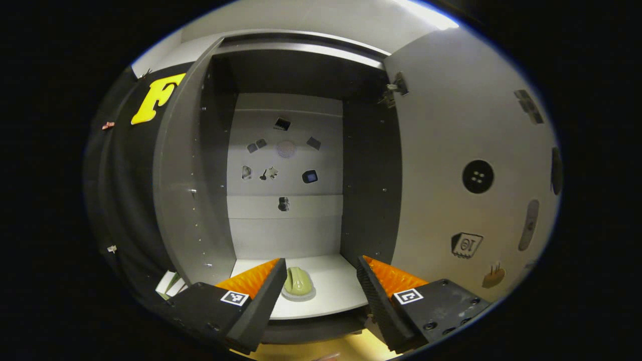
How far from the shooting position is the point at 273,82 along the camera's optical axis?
13.81 inches

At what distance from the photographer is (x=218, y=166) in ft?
1.123

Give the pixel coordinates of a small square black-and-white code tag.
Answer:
[234,298]

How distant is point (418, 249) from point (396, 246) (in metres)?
0.051

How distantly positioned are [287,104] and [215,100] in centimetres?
25.8

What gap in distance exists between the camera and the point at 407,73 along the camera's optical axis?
185 millimetres

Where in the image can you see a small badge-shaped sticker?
(466, 244)

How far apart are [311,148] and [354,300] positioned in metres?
0.486

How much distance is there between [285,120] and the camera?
460 mm

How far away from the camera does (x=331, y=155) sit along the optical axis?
505mm

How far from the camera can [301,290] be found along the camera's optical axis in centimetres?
28.1

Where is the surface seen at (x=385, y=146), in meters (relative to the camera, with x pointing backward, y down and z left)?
(-0.293, -0.082, -0.133)

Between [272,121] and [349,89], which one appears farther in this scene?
[272,121]

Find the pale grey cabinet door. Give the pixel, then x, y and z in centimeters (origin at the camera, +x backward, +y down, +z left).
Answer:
[441,150], at (-16.3, -4.8, -16.2)

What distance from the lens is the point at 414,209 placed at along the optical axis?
0.704 feet

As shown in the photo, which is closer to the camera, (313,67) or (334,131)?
(313,67)

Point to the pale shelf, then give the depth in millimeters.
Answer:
(333, 293), 292 millimeters

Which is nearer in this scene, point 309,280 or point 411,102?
point 411,102

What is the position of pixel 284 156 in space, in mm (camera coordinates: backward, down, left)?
(-465, -88, 103)

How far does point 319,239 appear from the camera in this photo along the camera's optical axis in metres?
0.498

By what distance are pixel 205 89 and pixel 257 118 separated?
0.253 m

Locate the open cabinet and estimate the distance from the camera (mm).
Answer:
(195, 175), 218 mm
